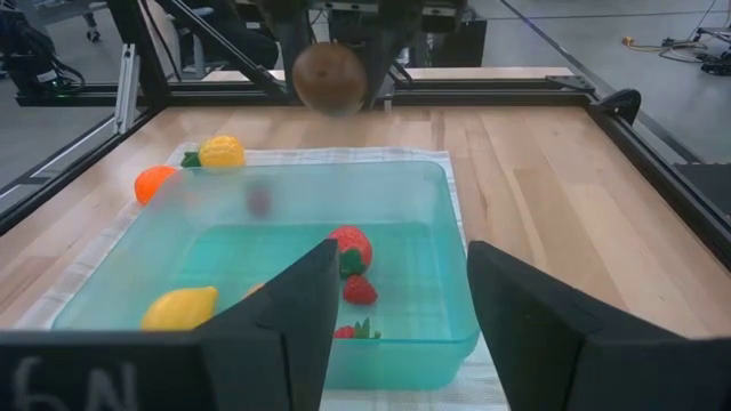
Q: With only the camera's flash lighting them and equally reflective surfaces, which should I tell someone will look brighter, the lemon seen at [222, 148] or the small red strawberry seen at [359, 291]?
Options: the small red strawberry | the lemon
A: the small red strawberry
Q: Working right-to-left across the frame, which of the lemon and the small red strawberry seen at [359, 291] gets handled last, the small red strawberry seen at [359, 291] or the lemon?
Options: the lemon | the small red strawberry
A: the lemon
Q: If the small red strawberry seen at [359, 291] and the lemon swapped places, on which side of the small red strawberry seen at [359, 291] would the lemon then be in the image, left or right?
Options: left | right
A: right
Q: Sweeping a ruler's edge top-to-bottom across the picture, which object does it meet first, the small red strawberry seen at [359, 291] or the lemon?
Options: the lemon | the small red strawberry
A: the lemon
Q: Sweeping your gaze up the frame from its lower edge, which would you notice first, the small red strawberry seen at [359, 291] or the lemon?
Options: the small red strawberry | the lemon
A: the small red strawberry
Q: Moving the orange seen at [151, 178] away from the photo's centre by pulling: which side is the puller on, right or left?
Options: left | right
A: left
